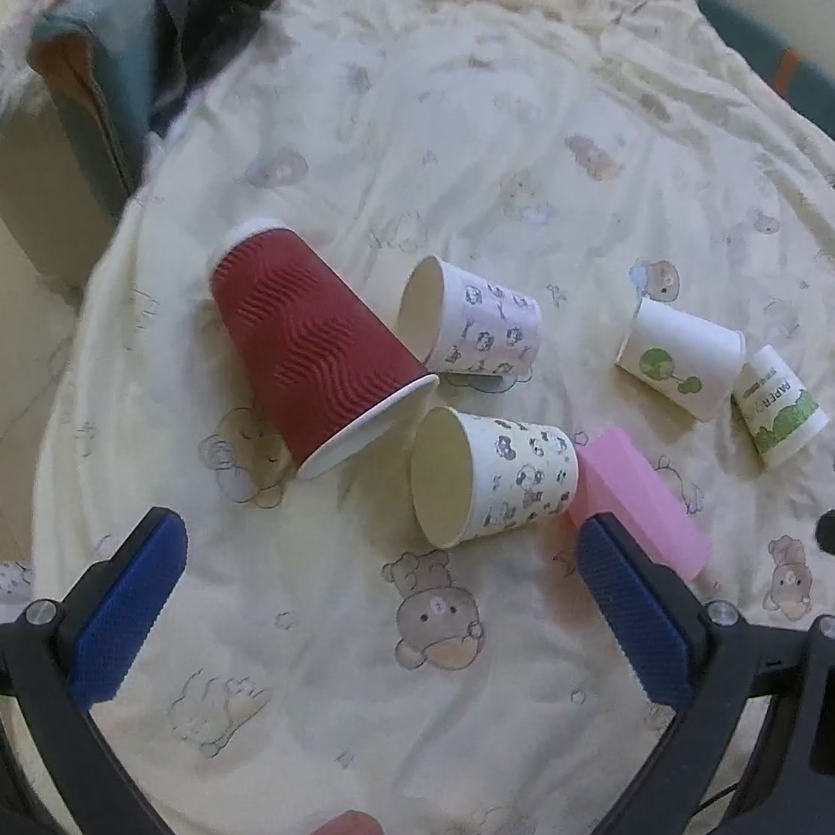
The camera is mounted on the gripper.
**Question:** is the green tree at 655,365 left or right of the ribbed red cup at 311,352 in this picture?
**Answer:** right

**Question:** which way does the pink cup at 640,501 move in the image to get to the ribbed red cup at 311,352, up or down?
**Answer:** up

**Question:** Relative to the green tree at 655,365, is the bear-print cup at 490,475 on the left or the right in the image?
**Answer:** left

